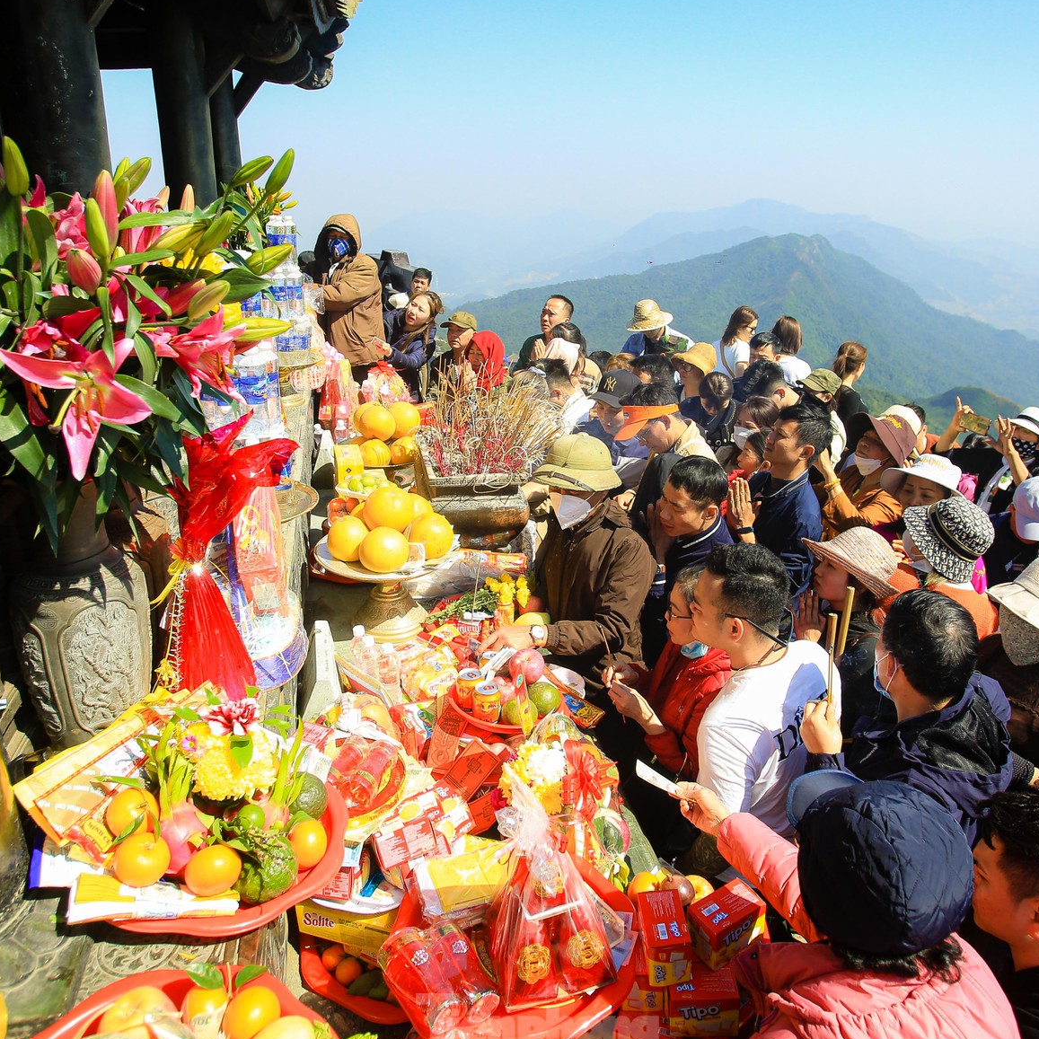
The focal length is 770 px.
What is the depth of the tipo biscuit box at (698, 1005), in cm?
202.3
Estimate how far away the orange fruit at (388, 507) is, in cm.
364.3
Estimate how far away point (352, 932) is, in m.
2.379
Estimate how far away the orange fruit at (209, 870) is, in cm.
198.0
